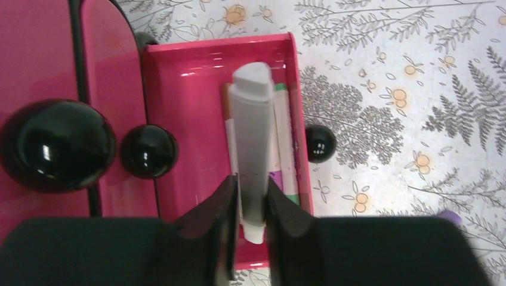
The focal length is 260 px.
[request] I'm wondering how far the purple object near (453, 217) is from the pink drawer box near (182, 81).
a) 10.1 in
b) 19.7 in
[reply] a) 10.1 in
